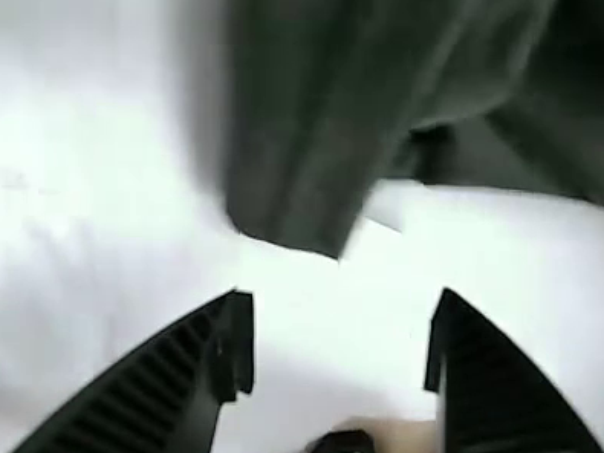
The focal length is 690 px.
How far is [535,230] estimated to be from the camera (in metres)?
0.206

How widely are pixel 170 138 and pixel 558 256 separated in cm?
12.1

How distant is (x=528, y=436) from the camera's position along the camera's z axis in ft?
0.299

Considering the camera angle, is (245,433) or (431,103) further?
(245,433)

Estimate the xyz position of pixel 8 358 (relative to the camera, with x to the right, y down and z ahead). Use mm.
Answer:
(-93, 42, 218)

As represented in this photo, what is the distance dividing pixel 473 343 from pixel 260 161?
0.087 meters

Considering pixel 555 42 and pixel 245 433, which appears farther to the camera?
pixel 245 433

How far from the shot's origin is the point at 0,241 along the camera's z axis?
0.624 ft

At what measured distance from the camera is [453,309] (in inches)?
4.80

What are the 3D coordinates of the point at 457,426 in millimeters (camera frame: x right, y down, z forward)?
(20, 26, 94)

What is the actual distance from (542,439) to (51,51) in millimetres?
130

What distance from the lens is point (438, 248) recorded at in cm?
20.8

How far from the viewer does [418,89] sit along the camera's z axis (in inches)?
6.63

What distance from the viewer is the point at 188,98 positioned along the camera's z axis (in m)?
0.169

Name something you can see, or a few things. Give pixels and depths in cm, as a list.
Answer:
- shirt [412,48]: 16.3 cm

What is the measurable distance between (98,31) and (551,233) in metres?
0.138

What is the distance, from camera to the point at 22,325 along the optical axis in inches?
8.29
